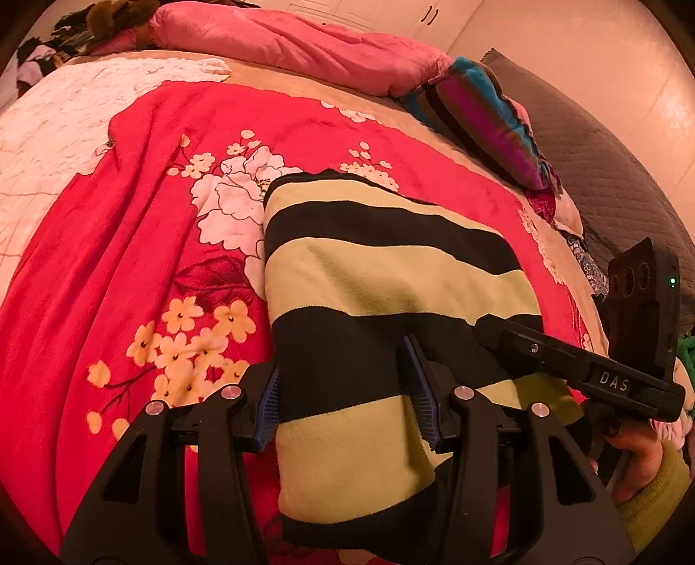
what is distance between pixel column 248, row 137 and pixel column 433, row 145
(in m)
Approx. 0.486 m

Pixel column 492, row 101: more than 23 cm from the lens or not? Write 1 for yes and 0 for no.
1

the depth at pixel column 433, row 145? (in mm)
Approx. 592 mm

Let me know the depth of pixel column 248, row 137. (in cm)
Approx. 28.0 cm

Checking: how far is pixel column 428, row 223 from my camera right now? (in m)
Approx. 0.161 m

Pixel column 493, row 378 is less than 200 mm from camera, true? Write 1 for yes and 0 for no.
1

